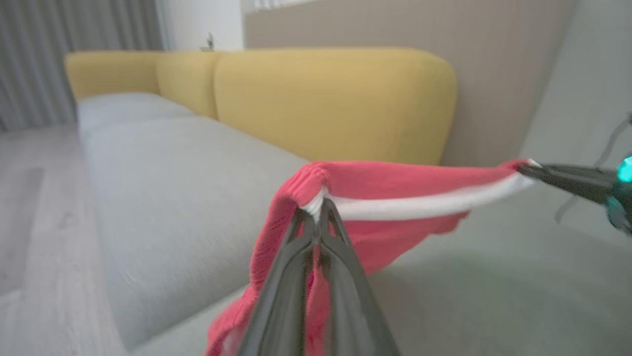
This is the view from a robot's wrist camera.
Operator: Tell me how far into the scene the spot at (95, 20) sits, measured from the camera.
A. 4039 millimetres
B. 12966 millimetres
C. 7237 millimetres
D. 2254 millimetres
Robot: D. 2254 millimetres
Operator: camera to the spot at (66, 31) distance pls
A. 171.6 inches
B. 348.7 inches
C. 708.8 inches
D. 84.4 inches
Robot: D. 84.4 inches
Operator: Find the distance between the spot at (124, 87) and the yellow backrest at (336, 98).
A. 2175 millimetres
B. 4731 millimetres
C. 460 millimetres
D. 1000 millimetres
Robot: A. 2175 millimetres
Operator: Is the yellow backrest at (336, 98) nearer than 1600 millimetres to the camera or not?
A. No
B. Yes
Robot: B. Yes
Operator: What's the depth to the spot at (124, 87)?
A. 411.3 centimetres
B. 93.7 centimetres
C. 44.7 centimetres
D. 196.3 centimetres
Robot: D. 196.3 centimetres
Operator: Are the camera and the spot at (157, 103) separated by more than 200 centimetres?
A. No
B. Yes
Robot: A. No
